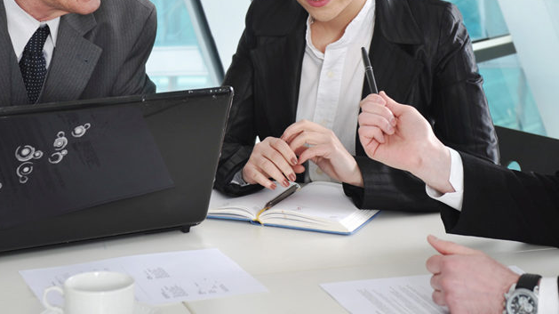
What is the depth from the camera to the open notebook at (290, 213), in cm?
178.9
